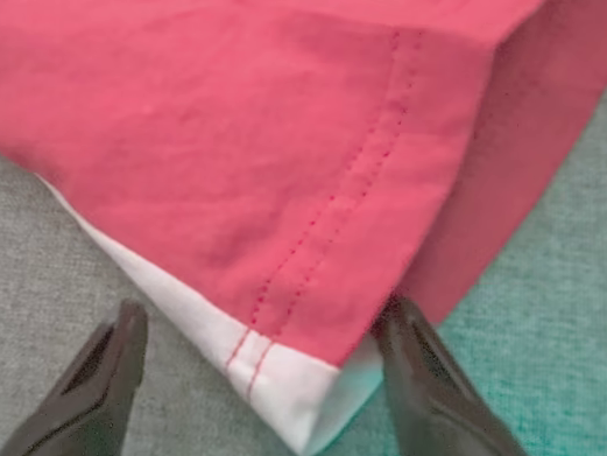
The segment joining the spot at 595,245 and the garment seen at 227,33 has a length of 0.082 m.
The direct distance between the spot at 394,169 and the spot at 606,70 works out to 0.048 m.
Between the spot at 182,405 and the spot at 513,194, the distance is 0.072 m.
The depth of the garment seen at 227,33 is 0.122 m.
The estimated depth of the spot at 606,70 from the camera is 0.116 m.
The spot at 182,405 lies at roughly 0.102 m from the camera.
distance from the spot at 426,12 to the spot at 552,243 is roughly 0.047 m
